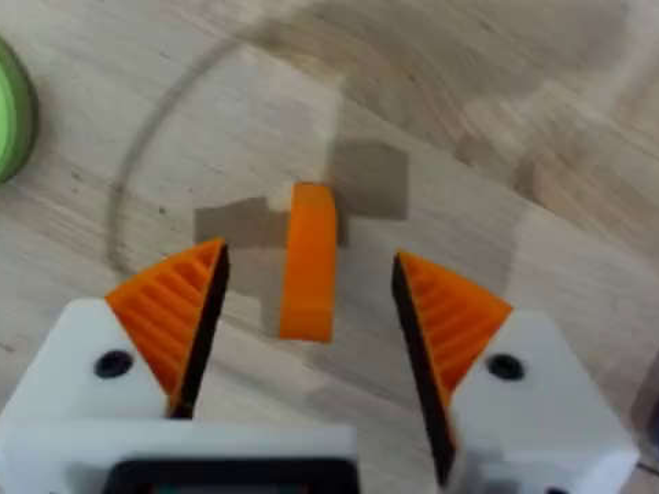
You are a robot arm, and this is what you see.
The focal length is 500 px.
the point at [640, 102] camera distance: 24.4 cm.
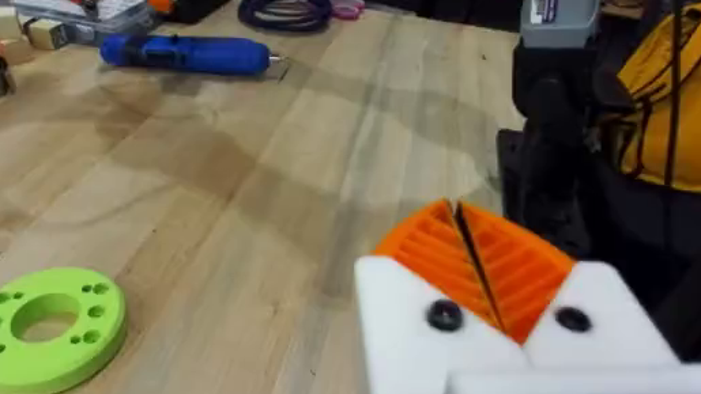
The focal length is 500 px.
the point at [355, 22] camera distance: 85.1 cm.
